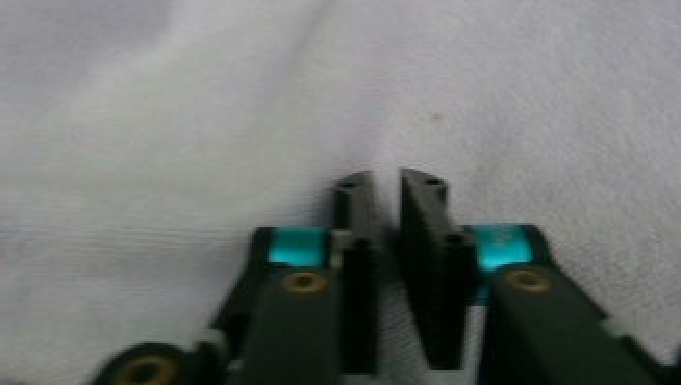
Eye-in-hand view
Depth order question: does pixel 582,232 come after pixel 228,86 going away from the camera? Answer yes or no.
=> no
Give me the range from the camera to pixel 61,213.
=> 3.9 in
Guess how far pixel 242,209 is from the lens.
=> 4.2 in
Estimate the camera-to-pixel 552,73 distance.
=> 5.2 in
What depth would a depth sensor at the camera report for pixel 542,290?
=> 2.6 in
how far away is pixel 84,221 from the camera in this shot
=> 3.8 in
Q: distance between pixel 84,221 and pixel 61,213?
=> 0.2 in
